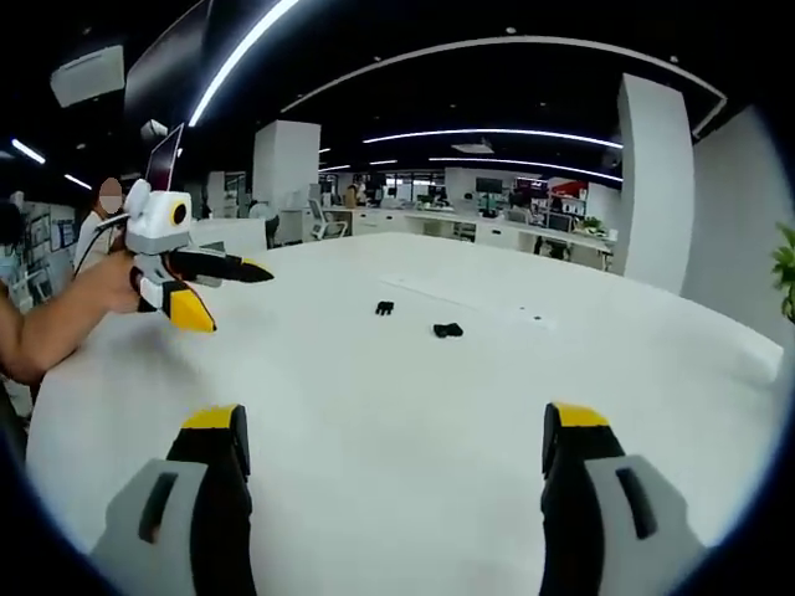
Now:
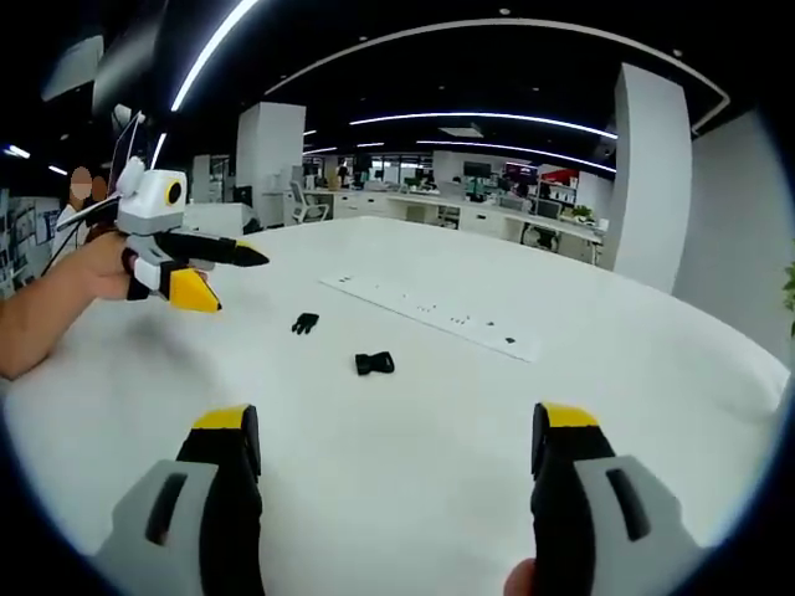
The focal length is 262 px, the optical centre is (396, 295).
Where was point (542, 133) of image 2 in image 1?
[550, 147]
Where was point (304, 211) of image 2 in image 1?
[324, 228]
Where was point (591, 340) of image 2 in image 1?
[598, 322]
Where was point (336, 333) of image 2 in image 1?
[410, 316]
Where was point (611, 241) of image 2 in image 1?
[621, 250]
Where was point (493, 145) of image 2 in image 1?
[504, 161]
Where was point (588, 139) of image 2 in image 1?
[595, 151]
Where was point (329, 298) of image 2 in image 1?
[394, 294]
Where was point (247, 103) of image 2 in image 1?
[263, 122]
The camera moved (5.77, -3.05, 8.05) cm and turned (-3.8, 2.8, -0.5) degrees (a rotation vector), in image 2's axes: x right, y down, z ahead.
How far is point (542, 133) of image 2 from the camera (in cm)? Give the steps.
Match in image 1: (550, 147)
Lens distortion: too large to triangulate
Estimated depth: about 385.4 cm
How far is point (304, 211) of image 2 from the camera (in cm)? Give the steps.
Match in image 1: (324, 228)
Lens distortion: small
Without the rotation = (324, 228) rotated by (3.8, -2.8, 0.5) degrees = (309, 207)
Disparity in x = 309 - 304 = 5 px, too small to triangulate
Estimated depth: about 293.6 cm
